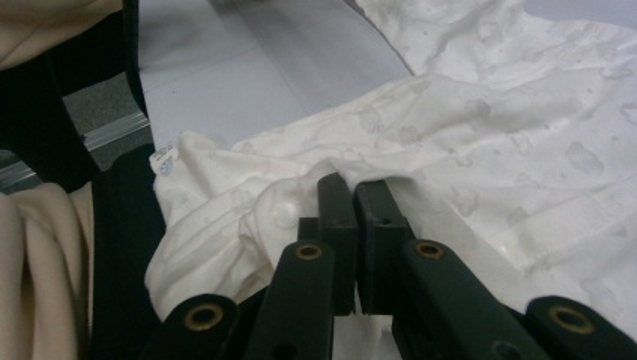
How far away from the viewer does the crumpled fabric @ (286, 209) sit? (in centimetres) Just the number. 13.5
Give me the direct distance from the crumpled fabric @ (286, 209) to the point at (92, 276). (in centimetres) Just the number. 22.3
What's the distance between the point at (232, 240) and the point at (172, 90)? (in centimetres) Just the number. 17.1
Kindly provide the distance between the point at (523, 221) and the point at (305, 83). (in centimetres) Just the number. 17.1
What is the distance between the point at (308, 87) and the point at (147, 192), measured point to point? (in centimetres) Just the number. 18.7
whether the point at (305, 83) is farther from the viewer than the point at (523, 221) Yes
